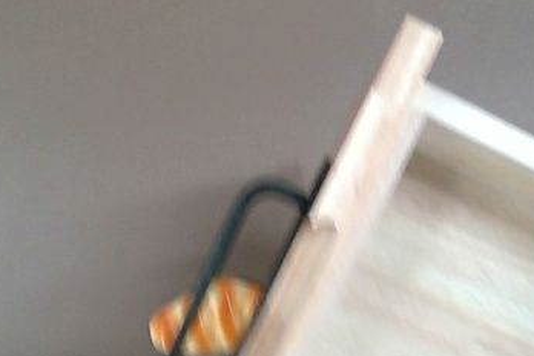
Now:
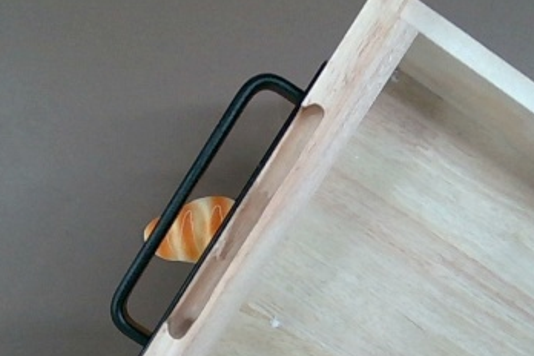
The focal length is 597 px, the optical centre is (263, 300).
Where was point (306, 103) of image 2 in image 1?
[315, 220]
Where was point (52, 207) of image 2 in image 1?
[52, 316]
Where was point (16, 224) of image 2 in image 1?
[15, 339]
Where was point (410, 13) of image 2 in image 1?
[418, 99]
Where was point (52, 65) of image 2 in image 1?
[35, 170]
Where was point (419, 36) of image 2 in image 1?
[428, 120]
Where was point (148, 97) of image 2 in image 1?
[137, 189]
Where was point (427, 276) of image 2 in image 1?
out of view
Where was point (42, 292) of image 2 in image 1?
out of view
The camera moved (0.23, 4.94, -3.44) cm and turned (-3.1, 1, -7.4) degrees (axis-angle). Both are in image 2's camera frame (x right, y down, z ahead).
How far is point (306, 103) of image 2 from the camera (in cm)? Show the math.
In image 1: (315, 220)
Lens distortion: small
Without the rotation = (315, 220) rotated by (3.1, -1, 7.4) degrees = (317, 194)
Parallax in y = 194 - 103 = 91 px
Pixels from centre = 194 - 300 = -106 px
Depth = (focal length * move down - pixels from centre * move ahead) / parallax = (597 * 4.94 - (-106) * (-3.44)) / 91 = (2949.18 - 364.64) / 91 = 2584.54 / 91 = 28.4 cm
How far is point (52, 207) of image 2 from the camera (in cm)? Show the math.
In image 1: (52, 316)
Lens distortion: small
Without the rotation = (52, 316) rotated by (3.1, -1, 7.4) degrees = (42, 256)
Parallax in y = 256 - 207 = 49 px
Pixels from centre = 256 - 300 = -44 px
Depth = (focal length * move down - pixels from centre * move ahead) / parallax = (597 * 4.94 - (-44) * (-3.44)) / 49 = (2949.18 - 151.36) / 49 = 2797.82 / 49 = 57.1 cm
